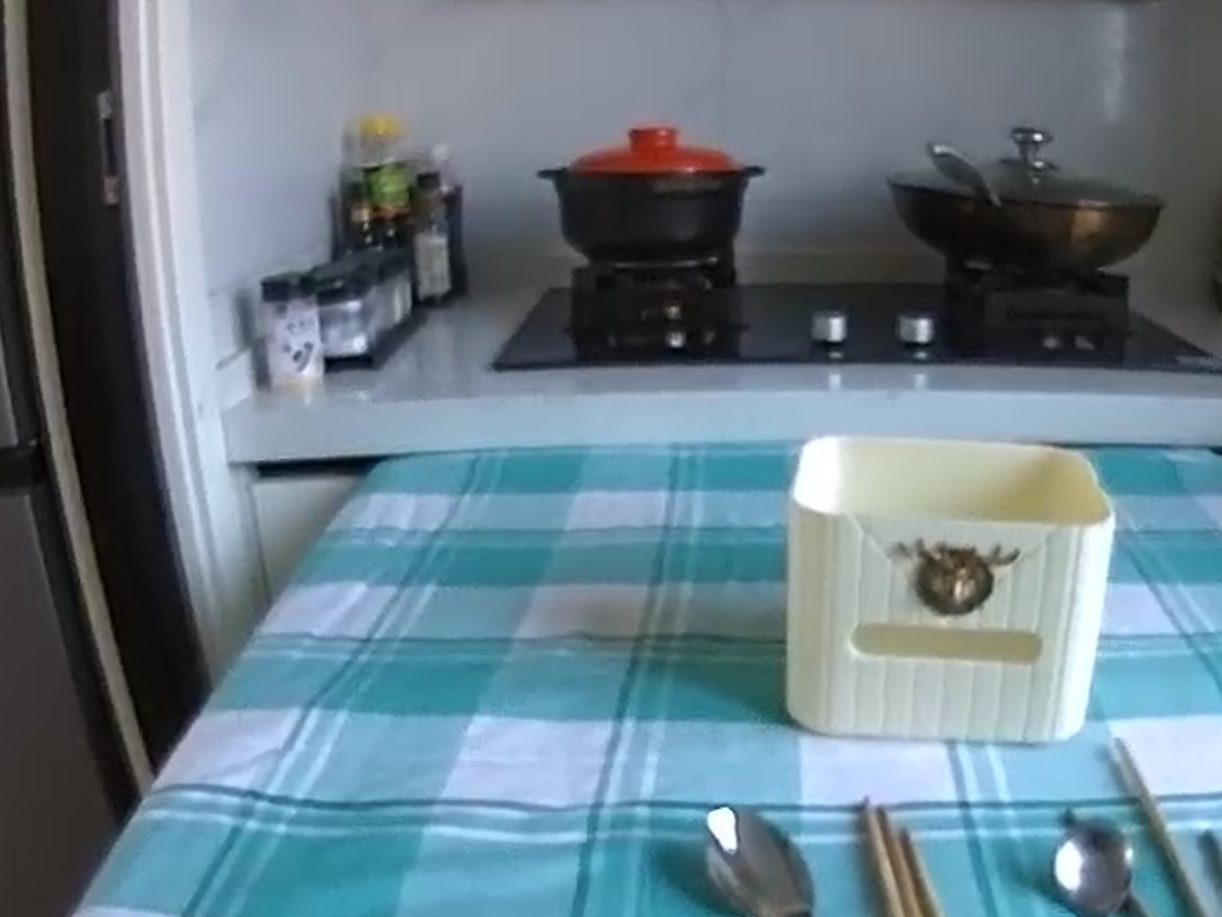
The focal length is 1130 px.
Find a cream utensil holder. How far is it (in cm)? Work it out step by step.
Location: (941, 569)
Edge pixels: (787, 583), (1103, 597)
Span in pixels = √((1103 - 787)² + (597 - 583)²) = 316 px
Real span ≈ 16.0 cm
Depth = focal length · real span / span in pixels = 1130 · 16.0 / 316 = 57.2 cm
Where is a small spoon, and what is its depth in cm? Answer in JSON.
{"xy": [758, 874], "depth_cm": 47.4}
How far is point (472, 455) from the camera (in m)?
1.00
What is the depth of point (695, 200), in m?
1.16
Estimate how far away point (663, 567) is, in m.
0.80
